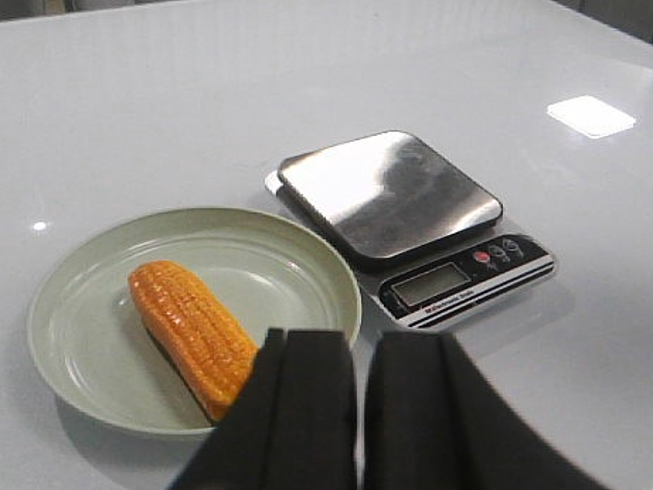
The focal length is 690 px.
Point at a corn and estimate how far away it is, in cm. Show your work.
Pixel: (211, 351)
Opposite edges: (167, 351), (226, 310)
Apparent span = sqrt((226 - 167)**2 + (351 - 310)**2) = 72 px
True span ~ 3.9 cm
Distance = focal length * true span / apparent span = 690 * 3.9 / 72 = 37.4 cm
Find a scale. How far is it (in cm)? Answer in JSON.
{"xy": [428, 242], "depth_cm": 48.6}
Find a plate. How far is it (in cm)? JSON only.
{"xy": [274, 274], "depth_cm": 48.8}
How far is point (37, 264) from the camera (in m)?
0.488
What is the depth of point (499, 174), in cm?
64.0
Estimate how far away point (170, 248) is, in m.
0.494
